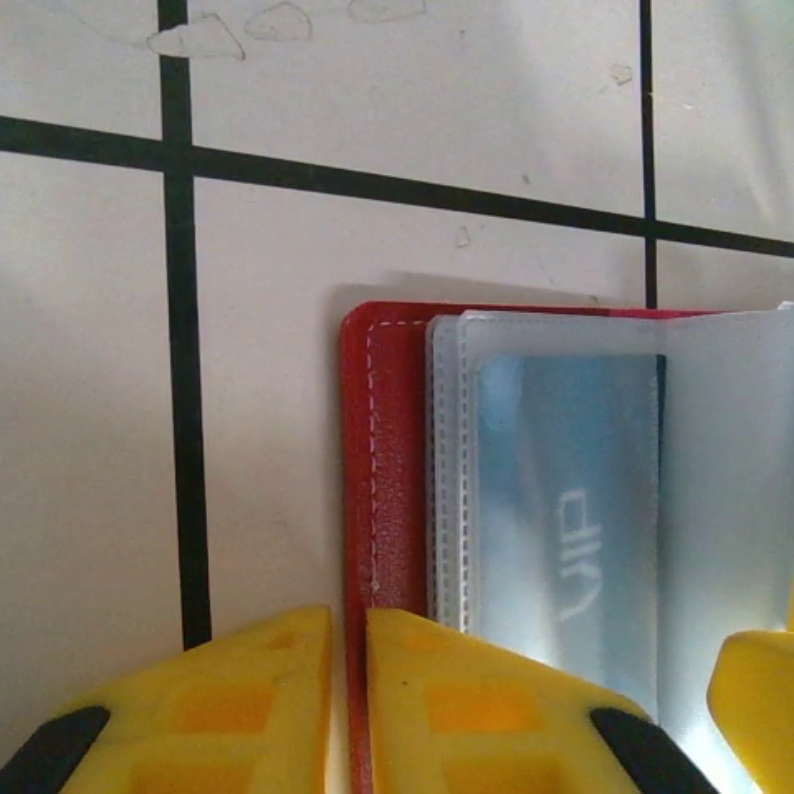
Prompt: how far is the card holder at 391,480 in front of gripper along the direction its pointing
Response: About 12 mm

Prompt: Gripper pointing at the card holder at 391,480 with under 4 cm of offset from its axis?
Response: Yes

